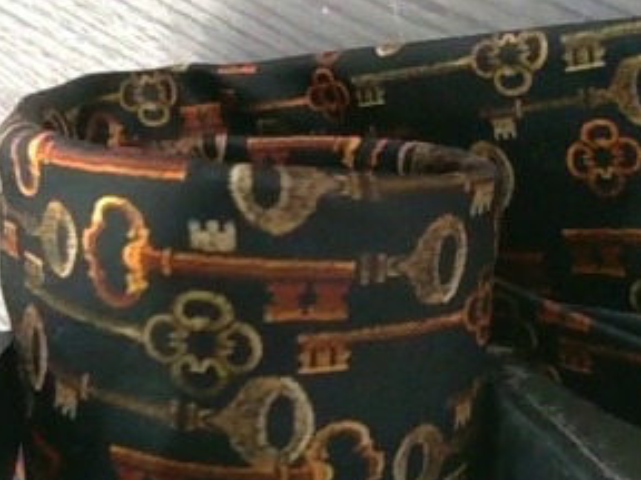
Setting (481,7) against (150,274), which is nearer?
(150,274)

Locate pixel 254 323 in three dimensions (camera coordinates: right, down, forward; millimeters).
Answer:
(-7, 9, 102)

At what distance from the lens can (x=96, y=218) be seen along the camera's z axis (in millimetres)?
102

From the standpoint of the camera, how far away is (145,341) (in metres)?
0.103

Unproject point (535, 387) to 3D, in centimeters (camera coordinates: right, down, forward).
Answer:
(2.6, 1.8, 11.9)

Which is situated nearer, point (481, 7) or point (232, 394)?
point (232, 394)

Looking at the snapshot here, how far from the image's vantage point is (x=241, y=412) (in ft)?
0.342

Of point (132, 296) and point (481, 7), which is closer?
point (132, 296)

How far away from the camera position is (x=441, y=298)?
0.109 meters

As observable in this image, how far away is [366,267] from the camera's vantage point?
0.336 ft

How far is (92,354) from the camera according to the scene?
4.19 inches

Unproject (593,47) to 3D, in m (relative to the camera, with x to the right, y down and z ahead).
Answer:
(0.036, -0.026, 0.131)

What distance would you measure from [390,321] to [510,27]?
61 millimetres

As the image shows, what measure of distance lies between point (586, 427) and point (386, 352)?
0.074ft

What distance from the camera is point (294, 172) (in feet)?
0.324

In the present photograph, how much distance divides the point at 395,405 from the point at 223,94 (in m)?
0.073

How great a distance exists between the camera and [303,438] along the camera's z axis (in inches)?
4.17

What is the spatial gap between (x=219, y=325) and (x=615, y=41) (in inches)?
2.61

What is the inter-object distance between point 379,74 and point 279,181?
2.39 inches

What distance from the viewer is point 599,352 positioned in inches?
5.14
